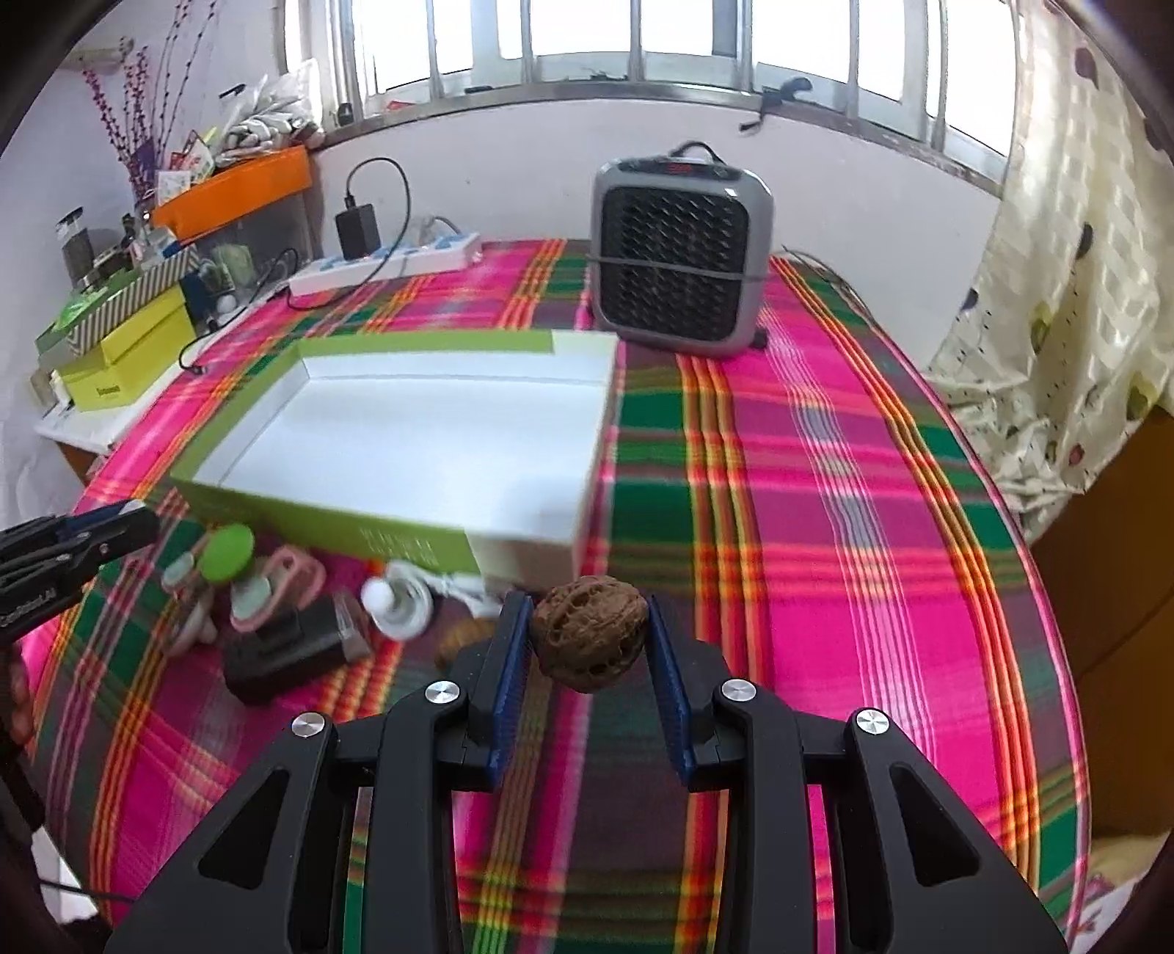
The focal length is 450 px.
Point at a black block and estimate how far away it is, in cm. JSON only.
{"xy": [295, 648], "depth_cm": 13.5}
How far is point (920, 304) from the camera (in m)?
0.482
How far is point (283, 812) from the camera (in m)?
0.041
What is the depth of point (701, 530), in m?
0.193
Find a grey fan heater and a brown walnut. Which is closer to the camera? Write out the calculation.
Grey fan heater: pixel (678, 255), depth ≈ 24.2 cm
Brown walnut: pixel (588, 641), depth ≈ 9.8 cm
Compare the depths: 9.8 < 24.2
Closer: brown walnut
